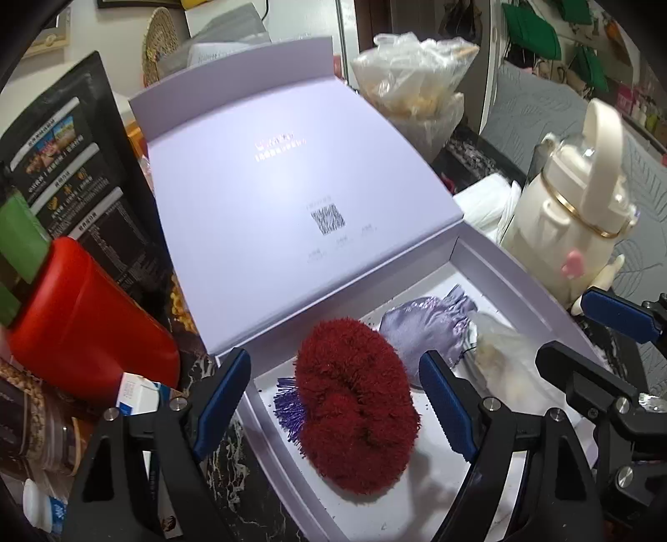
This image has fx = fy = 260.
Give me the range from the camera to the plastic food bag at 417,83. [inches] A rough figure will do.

9 inches.

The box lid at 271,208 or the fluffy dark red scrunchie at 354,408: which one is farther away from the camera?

The box lid is the farther one.

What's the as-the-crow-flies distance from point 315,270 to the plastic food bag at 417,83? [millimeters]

I get 253 millimeters.

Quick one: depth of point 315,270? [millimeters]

Close to 164 millimeters.

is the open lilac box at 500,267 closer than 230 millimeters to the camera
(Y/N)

Y

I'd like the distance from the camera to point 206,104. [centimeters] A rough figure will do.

About 19 centimeters.

